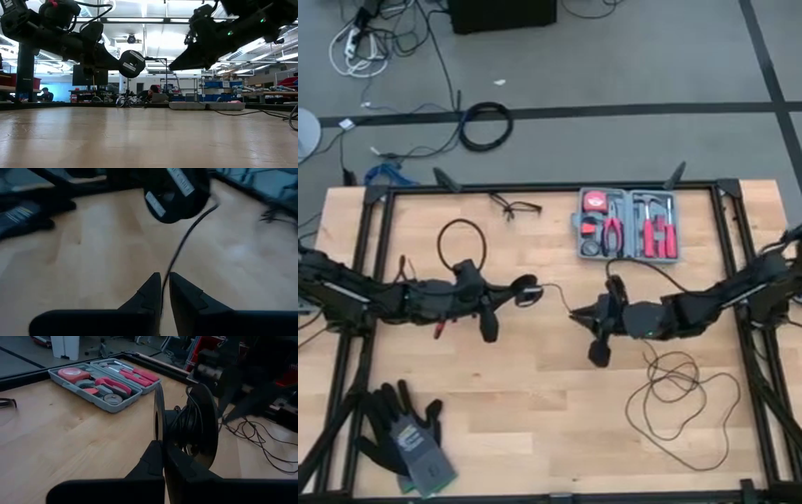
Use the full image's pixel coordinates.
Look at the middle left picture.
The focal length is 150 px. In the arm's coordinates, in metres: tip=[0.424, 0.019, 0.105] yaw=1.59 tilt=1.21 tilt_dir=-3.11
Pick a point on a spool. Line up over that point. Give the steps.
Spool: pixel (175, 189)
Where the gripper would land: (162, 335)
Offset right in the image ≈ 0.014 m
Offset up in the image ≈ 0.079 m
Image right, in the arm's axes = (cos(yaw), sin(yaw)) = (cos(1.59), sin(1.59)) = (-0.019, 1.000)
Image up, in the arm's axes = (-sin(yaw), cos(yaw)) = (-1.000, -0.019)
Move = offset right * image right + offset up * image up = 0.014 * (-0.019, 1.000) + 0.079 * (-1.000, -0.019) = (-0.079, 0.012) m
Target = tip + move = (0.424, 0.019) + (-0.079, 0.012) = (0.345, 0.031) m
Distance to move = sqrt((-0.079)^2 + 0.012^2) = 0.080 m
Already lined up (within 0.02 m)? 0.080 >= 0.02, so no
